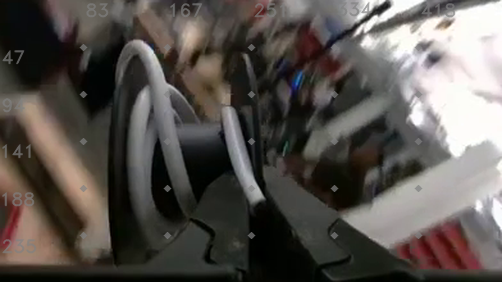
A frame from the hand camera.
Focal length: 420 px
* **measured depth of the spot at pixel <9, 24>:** 2.11 m
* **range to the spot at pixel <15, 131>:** 0.80 m
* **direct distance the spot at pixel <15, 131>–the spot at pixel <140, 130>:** 0.83 m
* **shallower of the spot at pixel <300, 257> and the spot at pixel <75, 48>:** the spot at pixel <300, 257>
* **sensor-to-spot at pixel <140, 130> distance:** 0.11 m
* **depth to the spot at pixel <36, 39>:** 2.07 m
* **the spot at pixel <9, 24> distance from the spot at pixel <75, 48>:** 0.44 m
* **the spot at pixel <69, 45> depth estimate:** 2.03 m
